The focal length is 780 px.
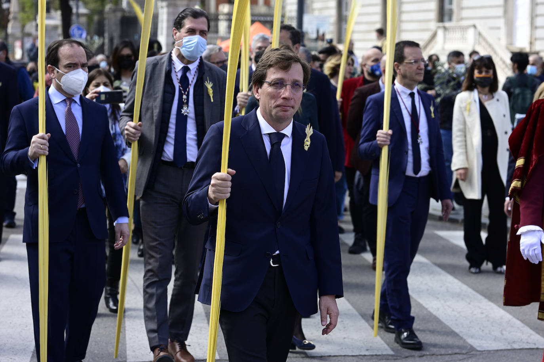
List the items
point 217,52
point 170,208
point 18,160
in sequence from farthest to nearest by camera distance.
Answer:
point 217,52, point 170,208, point 18,160

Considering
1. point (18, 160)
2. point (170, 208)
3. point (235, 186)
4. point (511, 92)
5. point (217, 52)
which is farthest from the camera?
point (511, 92)

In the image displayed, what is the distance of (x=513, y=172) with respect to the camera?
15.3 feet

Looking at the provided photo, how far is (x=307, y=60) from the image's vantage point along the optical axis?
6836 millimetres

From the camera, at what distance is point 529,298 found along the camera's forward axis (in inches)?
173

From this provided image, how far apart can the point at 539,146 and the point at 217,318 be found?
2162 mm

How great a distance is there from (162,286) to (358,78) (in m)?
4.87

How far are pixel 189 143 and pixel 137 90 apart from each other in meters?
0.50

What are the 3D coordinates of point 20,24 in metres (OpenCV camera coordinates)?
(-17.69, -11.00, 54.62)

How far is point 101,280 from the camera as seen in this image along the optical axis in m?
4.59

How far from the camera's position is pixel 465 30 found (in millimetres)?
31891

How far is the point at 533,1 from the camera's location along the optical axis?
1235 inches

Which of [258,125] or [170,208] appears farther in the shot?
[170,208]

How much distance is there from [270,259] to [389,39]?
272 cm

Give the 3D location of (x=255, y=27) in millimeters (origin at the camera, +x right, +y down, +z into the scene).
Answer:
(-280, -2563, 12922)

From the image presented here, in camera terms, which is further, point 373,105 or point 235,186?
point 373,105

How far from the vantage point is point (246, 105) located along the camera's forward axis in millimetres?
6180

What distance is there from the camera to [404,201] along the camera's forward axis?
597 centimetres

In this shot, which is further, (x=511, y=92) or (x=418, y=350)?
(x=511, y=92)

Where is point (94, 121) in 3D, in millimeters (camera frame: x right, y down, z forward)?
(-1054, -353, 4594)

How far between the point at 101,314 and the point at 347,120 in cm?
335

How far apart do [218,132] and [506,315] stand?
4.11 meters

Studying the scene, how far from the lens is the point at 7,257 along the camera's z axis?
8.05m
